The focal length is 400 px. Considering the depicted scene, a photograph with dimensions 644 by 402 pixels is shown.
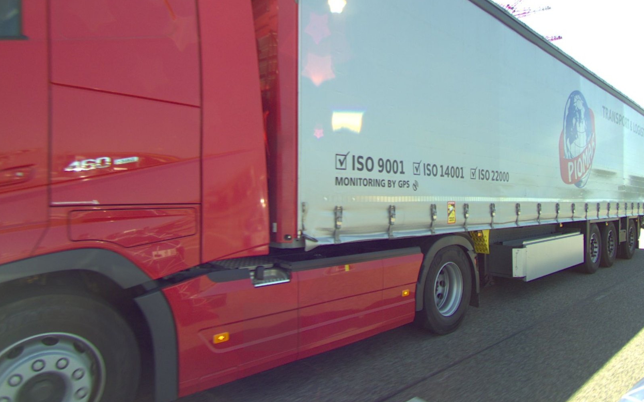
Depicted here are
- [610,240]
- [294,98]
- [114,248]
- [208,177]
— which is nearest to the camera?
[114,248]

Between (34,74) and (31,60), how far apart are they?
0.08m

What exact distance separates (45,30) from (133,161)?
0.73 metres

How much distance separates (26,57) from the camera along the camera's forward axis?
6.48 ft

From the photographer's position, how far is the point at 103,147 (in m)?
2.16

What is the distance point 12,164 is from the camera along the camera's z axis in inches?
75.9

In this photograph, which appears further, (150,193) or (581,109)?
(581,109)

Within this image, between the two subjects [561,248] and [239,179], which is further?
[561,248]

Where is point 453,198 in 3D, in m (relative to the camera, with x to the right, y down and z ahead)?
(1.47, -0.03, 4.47)

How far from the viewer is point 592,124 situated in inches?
308

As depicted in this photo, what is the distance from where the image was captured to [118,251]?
7.25 feet

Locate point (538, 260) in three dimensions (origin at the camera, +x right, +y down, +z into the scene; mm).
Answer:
(3376, 897, 6262)

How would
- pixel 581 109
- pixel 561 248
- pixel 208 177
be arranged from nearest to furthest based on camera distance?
pixel 208 177 → pixel 561 248 → pixel 581 109

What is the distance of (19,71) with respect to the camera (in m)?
1.86

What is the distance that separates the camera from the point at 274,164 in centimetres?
295

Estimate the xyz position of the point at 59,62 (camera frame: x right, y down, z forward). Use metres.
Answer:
(-1.48, -0.75, 2.22)

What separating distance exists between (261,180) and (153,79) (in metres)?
0.96

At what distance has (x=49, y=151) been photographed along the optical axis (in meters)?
2.02

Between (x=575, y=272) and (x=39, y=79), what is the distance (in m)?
9.23

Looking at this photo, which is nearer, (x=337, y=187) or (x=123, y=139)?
(x=123, y=139)

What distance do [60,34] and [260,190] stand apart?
145 centimetres

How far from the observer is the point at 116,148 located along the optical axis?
221 cm

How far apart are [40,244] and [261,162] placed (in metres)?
1.42
